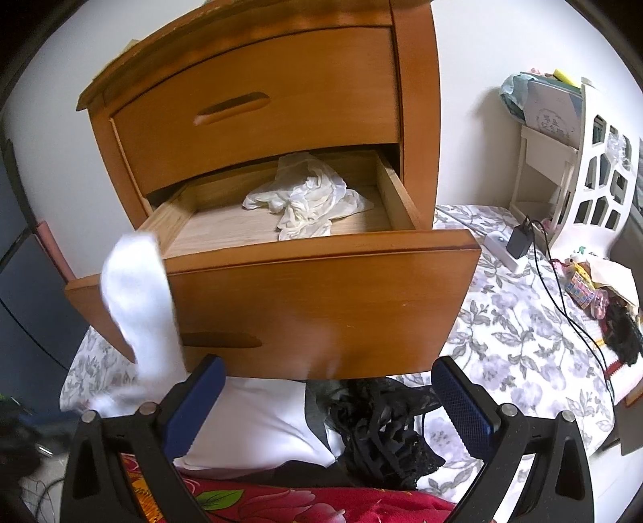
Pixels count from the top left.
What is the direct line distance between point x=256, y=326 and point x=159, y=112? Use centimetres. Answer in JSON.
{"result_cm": 30.2}
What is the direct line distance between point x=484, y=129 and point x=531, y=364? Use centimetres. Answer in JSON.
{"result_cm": 61.3}
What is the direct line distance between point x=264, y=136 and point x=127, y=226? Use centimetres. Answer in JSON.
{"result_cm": 92.4}
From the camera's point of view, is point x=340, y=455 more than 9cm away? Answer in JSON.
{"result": true}
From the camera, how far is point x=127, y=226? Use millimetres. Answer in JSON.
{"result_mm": 767}
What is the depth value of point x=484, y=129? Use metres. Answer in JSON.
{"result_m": 0.489}
